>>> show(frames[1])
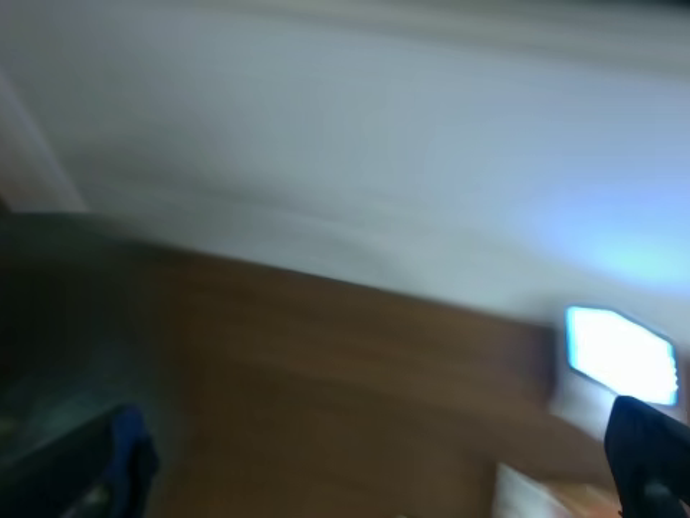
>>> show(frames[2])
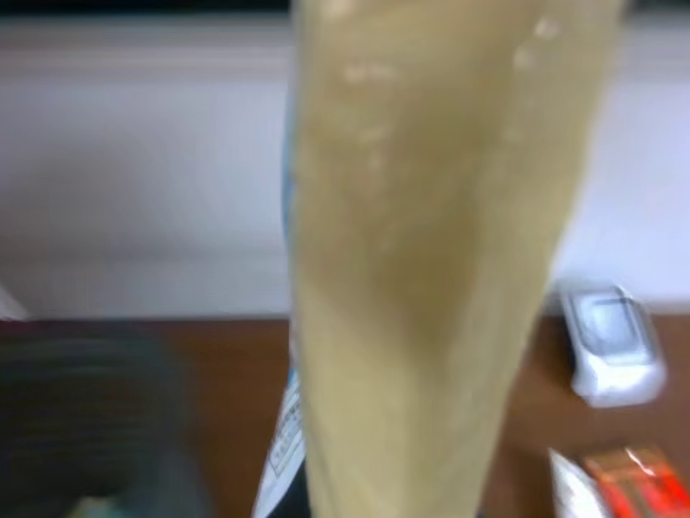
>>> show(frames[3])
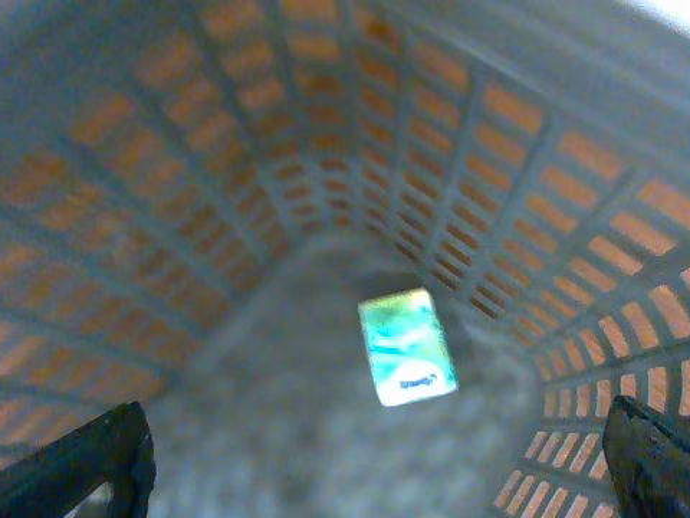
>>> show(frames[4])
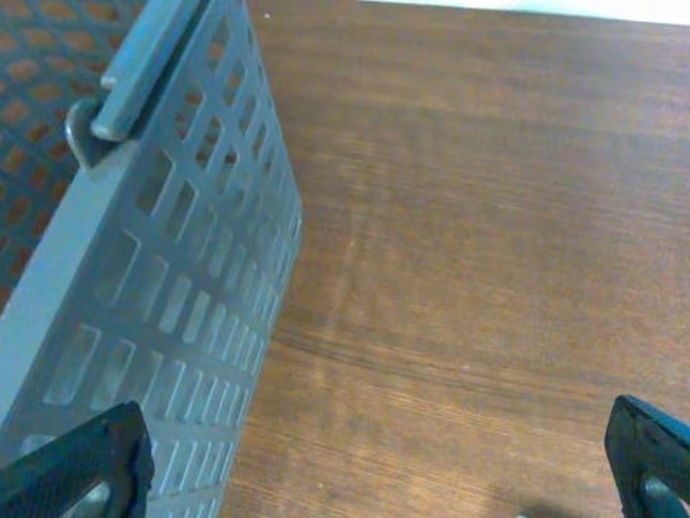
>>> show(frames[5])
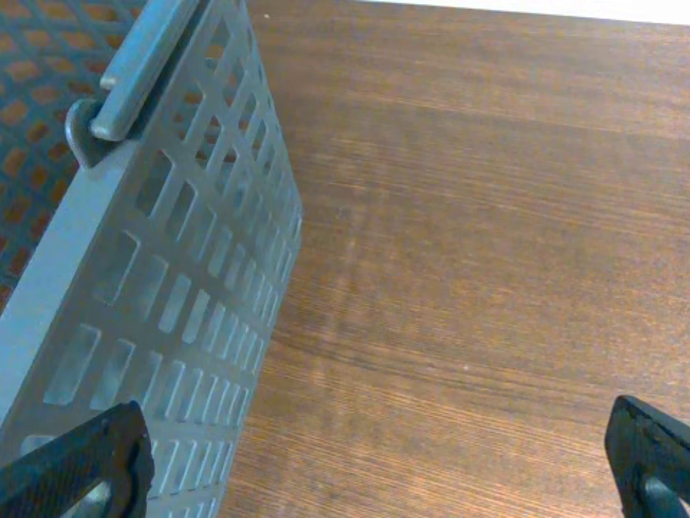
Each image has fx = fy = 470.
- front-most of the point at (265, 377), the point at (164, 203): the point at (164, 203)
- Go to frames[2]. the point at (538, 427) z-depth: 566 millimeters
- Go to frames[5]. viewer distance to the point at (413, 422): 358 millimeters
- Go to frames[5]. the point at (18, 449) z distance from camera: 134 millimeters
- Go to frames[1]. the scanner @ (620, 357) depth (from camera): 504 millimeters
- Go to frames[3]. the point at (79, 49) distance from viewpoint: 198 millimeters
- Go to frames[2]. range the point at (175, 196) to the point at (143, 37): 174 millimeters
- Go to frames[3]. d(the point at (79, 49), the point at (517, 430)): 338 millimeters
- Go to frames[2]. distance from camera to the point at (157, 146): 488 millimeters
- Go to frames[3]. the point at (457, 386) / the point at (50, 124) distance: 293 millimeters
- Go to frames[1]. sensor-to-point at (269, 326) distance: 630 millimeters
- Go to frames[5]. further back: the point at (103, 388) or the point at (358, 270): the point at (358, 270)
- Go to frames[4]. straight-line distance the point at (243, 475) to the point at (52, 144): 330 millimeters
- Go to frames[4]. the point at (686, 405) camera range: 323 millimeters
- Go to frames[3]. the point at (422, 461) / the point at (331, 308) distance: 134 millimeters
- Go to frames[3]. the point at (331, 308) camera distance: 382 millimeters
